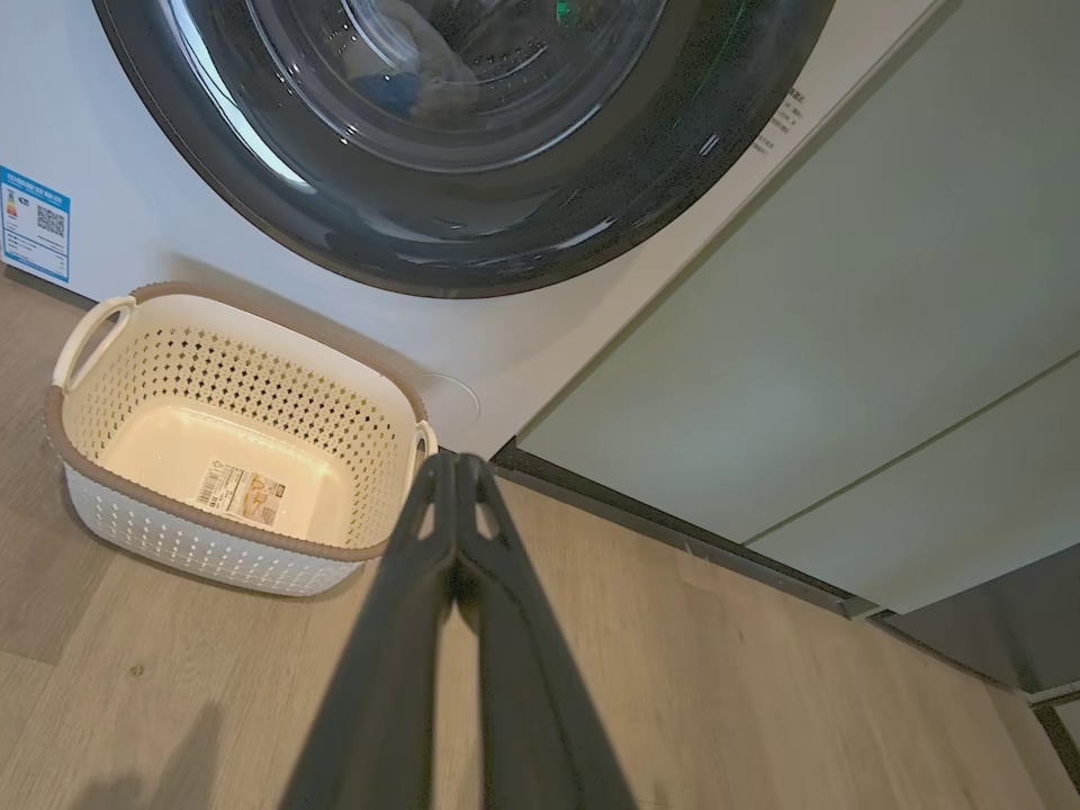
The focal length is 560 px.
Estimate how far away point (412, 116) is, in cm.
43.3
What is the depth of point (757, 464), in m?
0.686
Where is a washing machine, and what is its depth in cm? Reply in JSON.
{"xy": [441, 172], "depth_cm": 44.6}
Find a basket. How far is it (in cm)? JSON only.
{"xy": [236, 437], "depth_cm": 59.3}
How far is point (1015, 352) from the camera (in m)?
0.542
